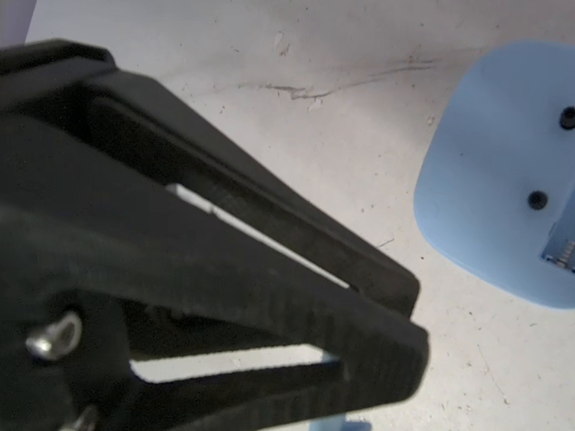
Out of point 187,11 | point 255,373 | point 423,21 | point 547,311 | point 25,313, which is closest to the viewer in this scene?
point 25,313

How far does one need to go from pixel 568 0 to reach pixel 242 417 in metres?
0.21

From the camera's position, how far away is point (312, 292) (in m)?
0.07

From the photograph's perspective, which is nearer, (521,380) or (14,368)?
(14,368)

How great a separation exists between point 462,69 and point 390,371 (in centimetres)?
17.9

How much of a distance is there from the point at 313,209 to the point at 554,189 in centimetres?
10.9

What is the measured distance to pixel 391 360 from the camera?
72mm

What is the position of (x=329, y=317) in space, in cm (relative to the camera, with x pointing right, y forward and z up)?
(0.7, 6.8, -1.7)

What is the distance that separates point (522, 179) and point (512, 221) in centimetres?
1.6

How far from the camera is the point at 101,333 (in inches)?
2.89

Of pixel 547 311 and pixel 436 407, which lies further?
pixel 436 407

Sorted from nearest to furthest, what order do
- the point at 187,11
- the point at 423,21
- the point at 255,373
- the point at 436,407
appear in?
the point at 255,373
the point at 436,407
the point at 423,21
the point at 187,11

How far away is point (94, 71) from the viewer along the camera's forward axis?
9.3cm

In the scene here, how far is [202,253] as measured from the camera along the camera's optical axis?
2.39 inches

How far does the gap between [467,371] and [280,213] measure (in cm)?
15.8

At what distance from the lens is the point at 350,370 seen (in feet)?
0.24

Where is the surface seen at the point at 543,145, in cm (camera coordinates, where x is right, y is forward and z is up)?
(9.8, 14.6, 2.5)

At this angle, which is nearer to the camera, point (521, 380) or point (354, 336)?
point (354, 336)

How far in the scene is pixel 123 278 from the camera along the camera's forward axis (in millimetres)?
59

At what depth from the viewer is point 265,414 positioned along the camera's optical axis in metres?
0.08

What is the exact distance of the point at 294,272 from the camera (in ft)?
0.22

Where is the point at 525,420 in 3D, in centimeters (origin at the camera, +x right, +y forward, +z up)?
(11.4, 17.2, -9.1)
